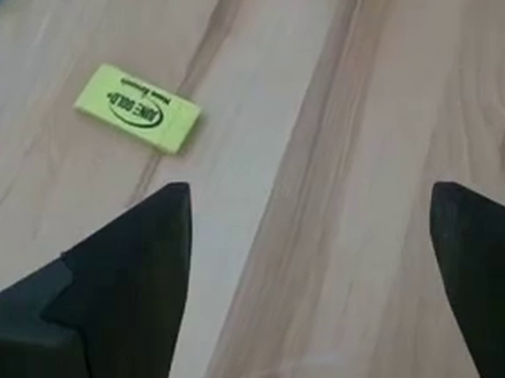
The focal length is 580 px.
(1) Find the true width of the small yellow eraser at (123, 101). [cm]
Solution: 2 centimetres.
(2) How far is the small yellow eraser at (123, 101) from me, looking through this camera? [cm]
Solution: 22 centimetres.
